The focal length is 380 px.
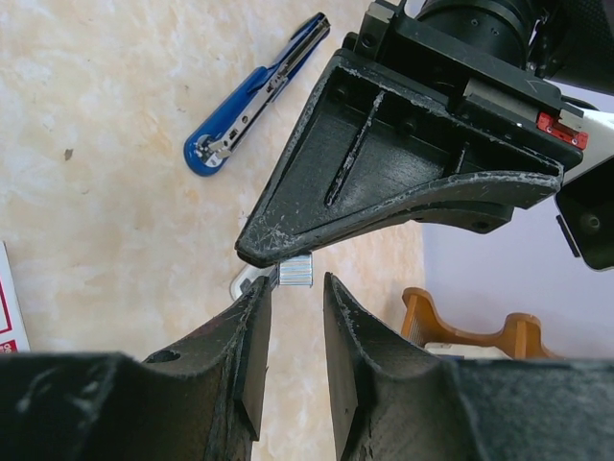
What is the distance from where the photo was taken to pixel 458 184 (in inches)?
5.43

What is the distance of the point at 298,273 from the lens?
139mm

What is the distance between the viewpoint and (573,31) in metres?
0.170

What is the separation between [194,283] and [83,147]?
0.129 metres

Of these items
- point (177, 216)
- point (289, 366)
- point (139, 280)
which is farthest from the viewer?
point (289, 366)

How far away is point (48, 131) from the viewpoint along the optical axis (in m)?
0.239

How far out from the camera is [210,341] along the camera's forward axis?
0.275 ft

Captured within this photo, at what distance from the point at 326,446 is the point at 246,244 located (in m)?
0.371

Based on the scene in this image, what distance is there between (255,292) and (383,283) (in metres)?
0.459

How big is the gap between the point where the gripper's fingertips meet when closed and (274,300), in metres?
0.239

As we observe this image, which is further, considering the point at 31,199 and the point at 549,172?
the point at 31,199

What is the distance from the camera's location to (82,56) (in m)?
0.260

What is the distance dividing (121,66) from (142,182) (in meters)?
0.089

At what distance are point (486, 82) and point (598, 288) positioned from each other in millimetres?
560

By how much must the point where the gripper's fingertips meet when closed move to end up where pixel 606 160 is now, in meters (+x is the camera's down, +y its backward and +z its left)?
(-0.049, -0.001, -0.125)

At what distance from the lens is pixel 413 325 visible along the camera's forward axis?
0.539 meters

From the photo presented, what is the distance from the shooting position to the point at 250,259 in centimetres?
13.7

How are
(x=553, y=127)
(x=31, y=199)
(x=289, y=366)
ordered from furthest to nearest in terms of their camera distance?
(x=289, y=366), (x=31, y=199), (x=553, y=127)

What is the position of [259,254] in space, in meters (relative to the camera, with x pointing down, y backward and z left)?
(0.007, -0.134, 0.017)

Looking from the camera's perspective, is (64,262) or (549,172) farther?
(64,262)

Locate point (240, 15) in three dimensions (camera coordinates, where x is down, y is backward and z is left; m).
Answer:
(-0.226, -0.387, 0.069)

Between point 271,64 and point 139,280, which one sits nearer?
point 139,280

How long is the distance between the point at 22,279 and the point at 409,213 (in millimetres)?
223

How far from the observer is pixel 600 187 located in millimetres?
158

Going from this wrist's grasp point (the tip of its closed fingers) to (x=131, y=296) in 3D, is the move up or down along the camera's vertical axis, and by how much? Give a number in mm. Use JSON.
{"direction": "down", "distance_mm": 25}

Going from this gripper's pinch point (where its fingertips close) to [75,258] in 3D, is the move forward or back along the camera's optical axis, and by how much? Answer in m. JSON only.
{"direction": "forward", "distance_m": 0.094}

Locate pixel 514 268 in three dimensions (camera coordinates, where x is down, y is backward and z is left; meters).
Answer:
(0.057, -0.617, -0.344)
